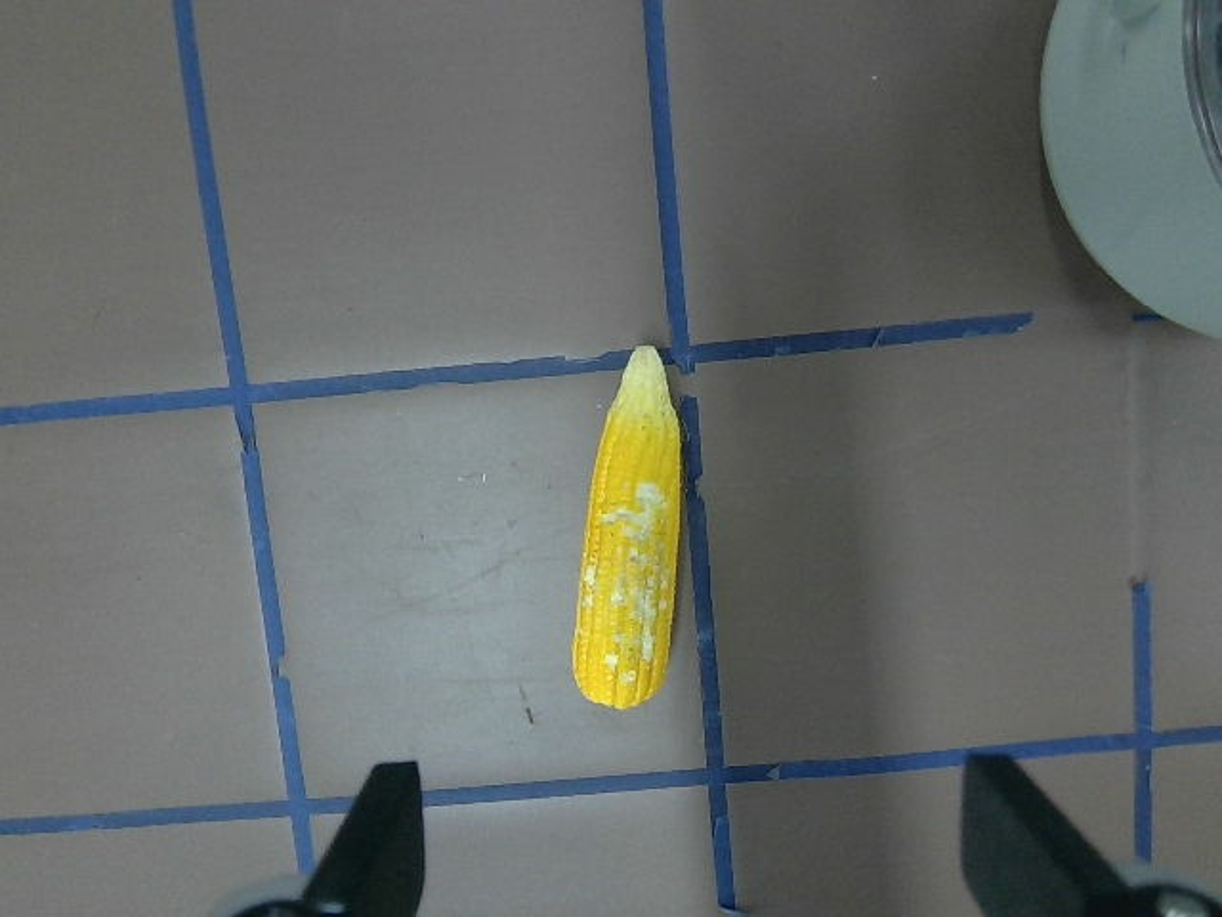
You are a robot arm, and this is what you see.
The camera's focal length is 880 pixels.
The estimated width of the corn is 47 millimetres.
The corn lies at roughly 445 millimetres from the camera.
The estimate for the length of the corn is 186 millimetres.
